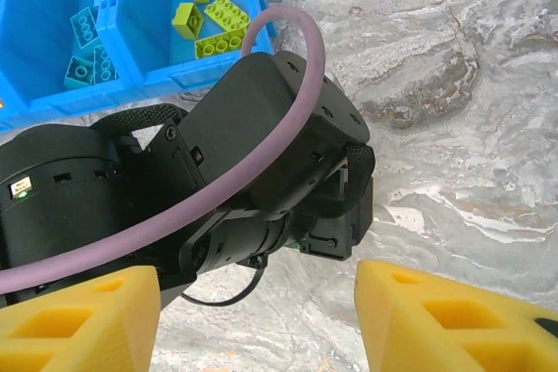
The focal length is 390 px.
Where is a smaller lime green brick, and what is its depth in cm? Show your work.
Pixel: (187, 20)
Edge pixels: (182, 36), (194, 4)
Size in pixels = √((194 - 182)² + (36 - 4)²) = 34 px
Actual size ≈ 4.1 cm
Distance = focal length × actual size / size in pixels = 390 × 4.1 / 34 = 47.0 cm
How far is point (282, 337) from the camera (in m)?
0.33
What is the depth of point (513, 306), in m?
0.07
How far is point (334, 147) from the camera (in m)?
0.15
